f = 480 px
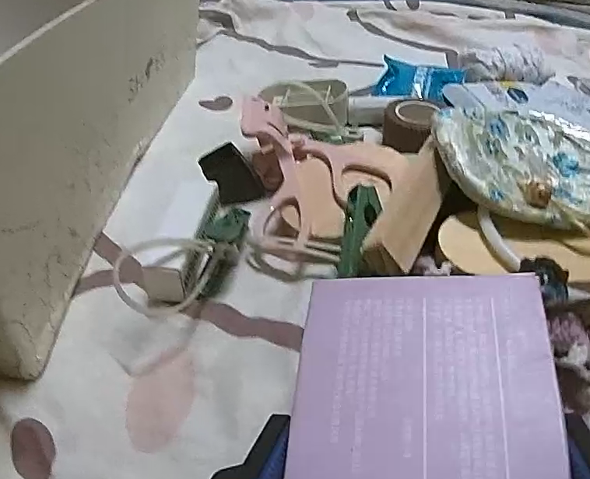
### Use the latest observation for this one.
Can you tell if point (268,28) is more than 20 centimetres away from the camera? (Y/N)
Y.

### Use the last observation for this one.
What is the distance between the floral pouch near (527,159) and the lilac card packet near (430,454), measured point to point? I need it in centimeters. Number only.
18.0

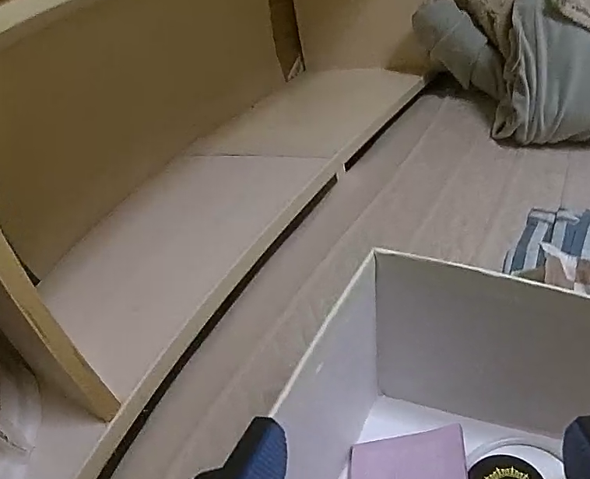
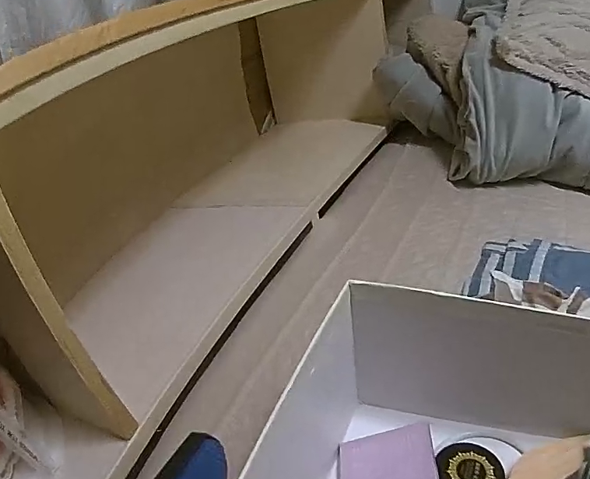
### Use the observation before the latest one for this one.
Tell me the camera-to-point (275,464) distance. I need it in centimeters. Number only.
10.5

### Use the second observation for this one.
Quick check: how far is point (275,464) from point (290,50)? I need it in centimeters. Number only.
82.5

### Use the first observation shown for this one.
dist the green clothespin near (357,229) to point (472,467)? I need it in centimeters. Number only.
11.6

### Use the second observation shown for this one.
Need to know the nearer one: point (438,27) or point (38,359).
point (38,359)

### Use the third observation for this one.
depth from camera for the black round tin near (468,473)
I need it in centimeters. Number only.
25.6

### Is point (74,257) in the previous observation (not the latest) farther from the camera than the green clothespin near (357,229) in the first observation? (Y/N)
Y.

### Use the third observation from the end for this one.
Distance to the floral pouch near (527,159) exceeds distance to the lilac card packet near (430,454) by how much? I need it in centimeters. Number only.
13.0

